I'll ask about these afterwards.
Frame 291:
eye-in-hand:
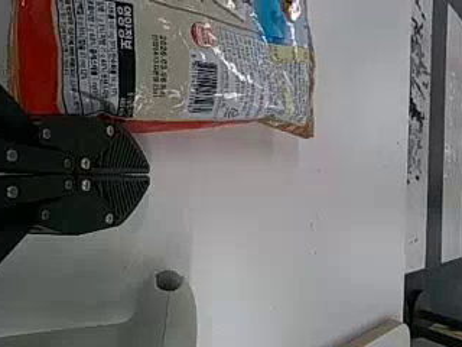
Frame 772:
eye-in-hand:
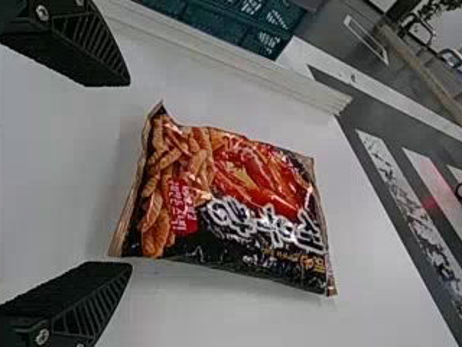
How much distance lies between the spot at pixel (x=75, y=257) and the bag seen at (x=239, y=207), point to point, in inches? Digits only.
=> 5.5
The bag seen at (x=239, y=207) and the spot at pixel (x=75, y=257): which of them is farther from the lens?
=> bag seen at (x=239, y=207)
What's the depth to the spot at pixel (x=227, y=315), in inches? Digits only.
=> 10.0
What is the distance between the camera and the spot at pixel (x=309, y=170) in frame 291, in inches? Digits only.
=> 12.7
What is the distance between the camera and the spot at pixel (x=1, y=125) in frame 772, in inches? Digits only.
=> 10.1
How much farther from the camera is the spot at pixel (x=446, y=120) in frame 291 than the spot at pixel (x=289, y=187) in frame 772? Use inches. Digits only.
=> 88.4
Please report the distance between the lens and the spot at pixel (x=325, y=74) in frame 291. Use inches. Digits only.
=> 13.4
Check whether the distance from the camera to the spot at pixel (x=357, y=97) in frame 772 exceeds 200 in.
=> no
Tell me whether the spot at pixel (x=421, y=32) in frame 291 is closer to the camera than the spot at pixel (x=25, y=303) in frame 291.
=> no
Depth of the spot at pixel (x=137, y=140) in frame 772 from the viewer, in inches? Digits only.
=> 12.6
